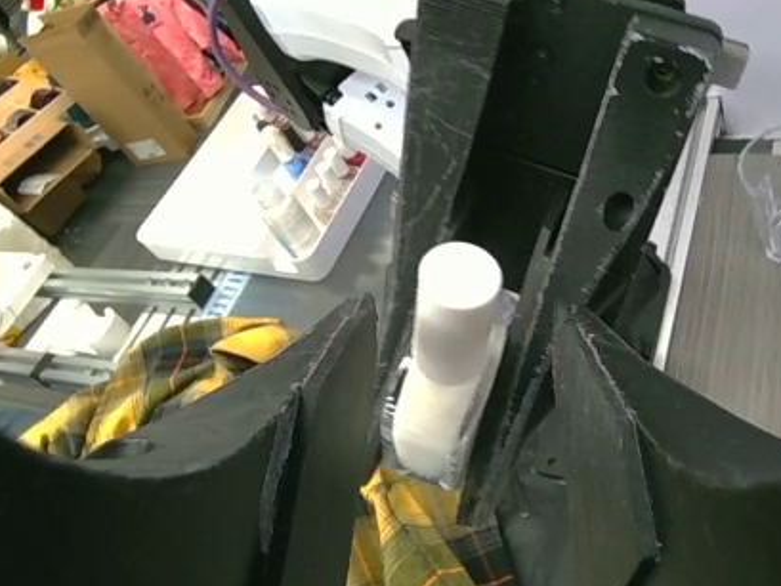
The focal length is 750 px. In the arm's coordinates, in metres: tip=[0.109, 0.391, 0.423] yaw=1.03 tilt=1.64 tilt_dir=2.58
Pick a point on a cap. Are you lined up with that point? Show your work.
Cap: pixel (455, 306)
Where the gripper would land, going straight down: (460, 314)
Error right in the picture: about 0.002 m
Error up in the picture: about -0.006 m
Picture right, in the arm's axes = (cos(yaw), sin(yaw)) = (cos(1.03), sin(1.03)) = (0.515, 0.857)
Picture up, in the arm's axes = (-sin(yaw), cos(yaw)) = (-0.857, 0.515)
Move = error right * picture right + error up * picture up = 0.002 * (0.515, 0.857) + (-0.006) * (-0.857, 0.515) = (0.006, -0.001) m
New position = tip + move = (0.109, 0.391) + (0.006, -0.001) = (0.115, 0.390) m
Length of the move = sqrt(0.006^2 + (-0.001)^2) = 0.006 m
Lined up (within 0.02 m)? 0.006 < 0.02, so yes
